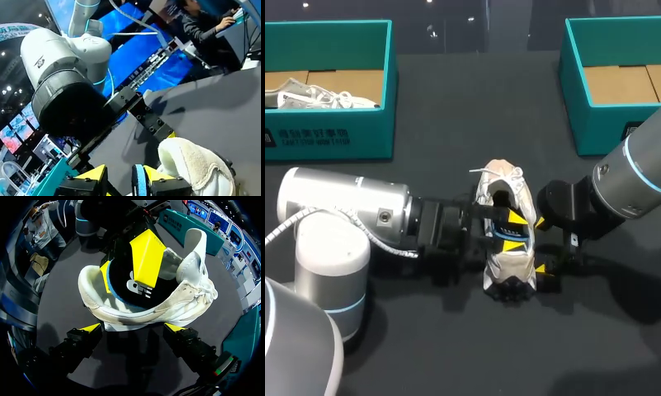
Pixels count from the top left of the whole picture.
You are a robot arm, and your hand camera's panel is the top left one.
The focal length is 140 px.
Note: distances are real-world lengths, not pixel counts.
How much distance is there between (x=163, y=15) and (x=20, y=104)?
6665 mm

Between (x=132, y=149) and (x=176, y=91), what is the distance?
0.989 feet

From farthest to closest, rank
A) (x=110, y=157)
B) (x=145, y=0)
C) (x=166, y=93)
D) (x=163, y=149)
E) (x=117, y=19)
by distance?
(x=145, y=0) > (x=117, y=19) > (x=166, y=93) > (x=110, y=157) > (x=163, y=149)

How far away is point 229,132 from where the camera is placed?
177 mm

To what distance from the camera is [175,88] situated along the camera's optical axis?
1.932 feet

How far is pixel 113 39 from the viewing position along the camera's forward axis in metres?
2.461

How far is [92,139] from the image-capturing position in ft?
0.539

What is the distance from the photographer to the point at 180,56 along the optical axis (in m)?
2.537

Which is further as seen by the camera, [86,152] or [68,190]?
[86,152]

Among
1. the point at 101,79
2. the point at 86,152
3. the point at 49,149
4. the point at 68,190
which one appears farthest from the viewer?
the point at 49,149

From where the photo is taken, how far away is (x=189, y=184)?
0.070 metres

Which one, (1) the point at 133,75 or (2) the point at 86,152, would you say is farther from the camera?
(1) the point at 133,75

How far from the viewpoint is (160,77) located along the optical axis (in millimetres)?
2491

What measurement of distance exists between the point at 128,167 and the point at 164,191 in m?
0.313

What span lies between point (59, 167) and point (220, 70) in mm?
1771

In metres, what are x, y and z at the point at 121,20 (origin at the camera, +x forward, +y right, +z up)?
(2.389, -0.169, 1.523)

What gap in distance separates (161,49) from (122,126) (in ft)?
7.167

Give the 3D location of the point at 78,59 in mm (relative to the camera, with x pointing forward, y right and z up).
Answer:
(198, -80, 61)

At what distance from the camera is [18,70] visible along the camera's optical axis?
381.0 cm

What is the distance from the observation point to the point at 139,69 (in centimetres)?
249.5

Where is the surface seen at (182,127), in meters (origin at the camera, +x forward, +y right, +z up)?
(0.309, 0.126, -0.068)

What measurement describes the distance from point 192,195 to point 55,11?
17.448 ft

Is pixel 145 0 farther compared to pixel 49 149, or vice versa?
pixel 49 149
